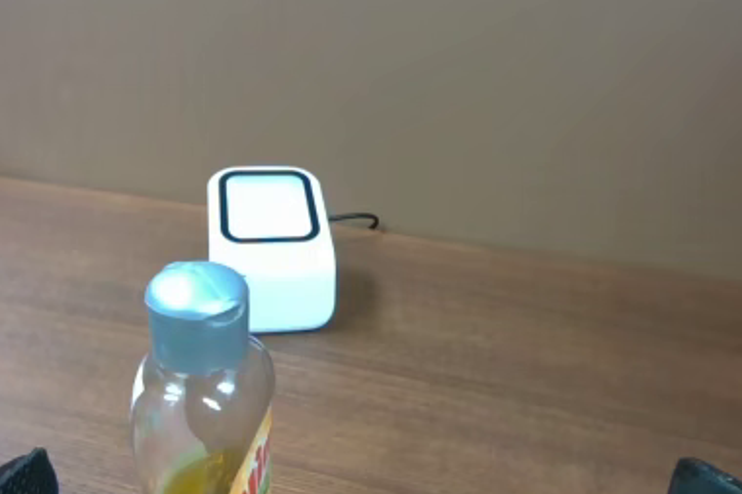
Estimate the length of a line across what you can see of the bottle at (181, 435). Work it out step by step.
Actual size ≈ 4.2 cm
Edge pixels: (134, 437), (268, 434)
Apparent size = √((268 - 134)² + (437 - 434)²) = 134 px
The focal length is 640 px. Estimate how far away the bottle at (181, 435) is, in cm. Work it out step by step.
Distance from the camera = focal length × actual size / apparent size = 640 × 4.2 / 134 = 20.1 cm
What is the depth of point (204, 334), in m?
0.187
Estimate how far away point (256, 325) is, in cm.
45.8
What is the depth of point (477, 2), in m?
0.540
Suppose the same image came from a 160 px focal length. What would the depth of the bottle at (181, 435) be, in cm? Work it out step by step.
Distance from the camera = focal length × actual size / apparent size = 160 × 4.2 / 134 = 5.0 cm
